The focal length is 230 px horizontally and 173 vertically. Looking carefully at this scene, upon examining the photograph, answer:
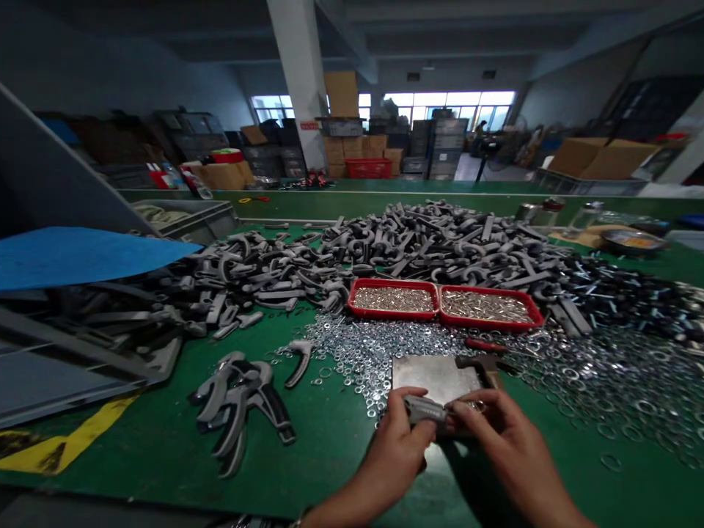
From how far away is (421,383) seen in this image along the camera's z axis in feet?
1.184

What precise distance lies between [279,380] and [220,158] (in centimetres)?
183.9

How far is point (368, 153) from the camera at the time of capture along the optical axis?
3.756 metres

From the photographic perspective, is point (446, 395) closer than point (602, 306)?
Yes

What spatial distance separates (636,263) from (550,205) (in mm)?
376

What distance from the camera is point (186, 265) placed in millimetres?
611

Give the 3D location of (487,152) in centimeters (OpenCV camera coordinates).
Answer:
(134.3, -147.0, 216.8)

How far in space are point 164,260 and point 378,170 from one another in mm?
3765

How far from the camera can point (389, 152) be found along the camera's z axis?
12.968 feet

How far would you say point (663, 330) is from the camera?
1.322 ft

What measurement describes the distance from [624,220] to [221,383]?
1596mm

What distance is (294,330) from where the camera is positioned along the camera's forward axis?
0.514m

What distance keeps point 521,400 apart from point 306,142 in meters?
5.145

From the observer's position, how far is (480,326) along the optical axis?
45.3 cm

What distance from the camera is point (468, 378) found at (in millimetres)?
362

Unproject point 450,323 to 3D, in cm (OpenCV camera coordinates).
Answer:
(21.6, 17.5, 46.7)

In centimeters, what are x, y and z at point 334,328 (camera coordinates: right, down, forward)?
(-3.6, 19.0, 50.2)

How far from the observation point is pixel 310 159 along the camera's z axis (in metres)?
4.518

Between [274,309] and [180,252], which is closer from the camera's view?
[180,252]

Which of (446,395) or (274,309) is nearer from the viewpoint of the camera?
(446,395)

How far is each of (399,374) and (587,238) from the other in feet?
3.423
